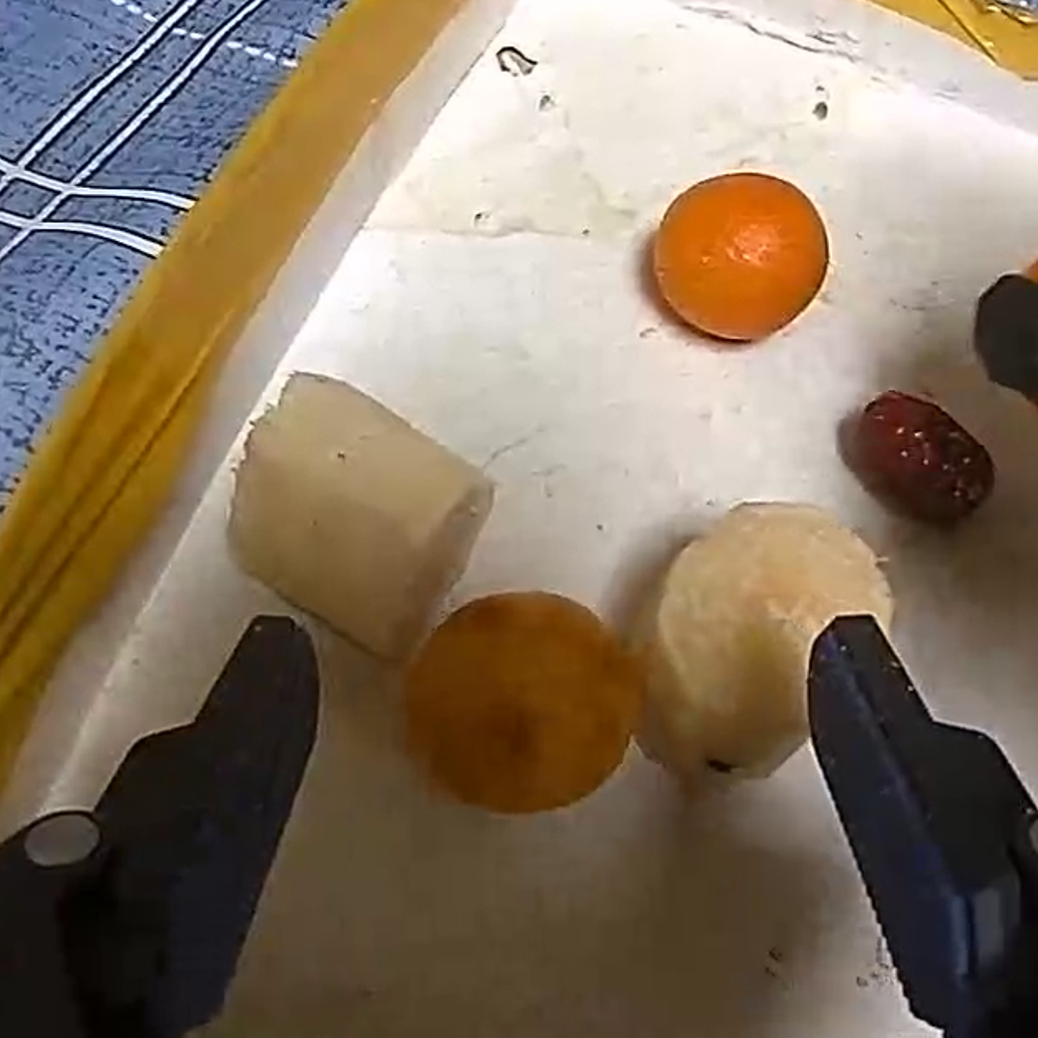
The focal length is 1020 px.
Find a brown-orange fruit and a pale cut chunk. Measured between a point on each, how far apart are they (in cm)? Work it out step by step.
Brown-orange fruit: pixel (519, 700), depth ~ 13.0 cm
Pale cut chunk: pixel (354, 507), depth ~ 14.2 cm
Difference across the image ~ 3.4 cm
Depth difference = 14.2 - 13.0 = 1.2 cm
Total distance = sqrt(difference across the image**2 + depth difference**2) = sqrt(3.4**2 + 1.2**2) = 3.6 cm
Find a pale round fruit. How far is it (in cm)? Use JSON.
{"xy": [761, 631], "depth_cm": 14.0}
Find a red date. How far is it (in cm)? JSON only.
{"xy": [919, 457], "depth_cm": 18.0}
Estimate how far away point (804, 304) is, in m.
0.20
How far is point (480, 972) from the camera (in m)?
0.13
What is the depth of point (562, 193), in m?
0.23
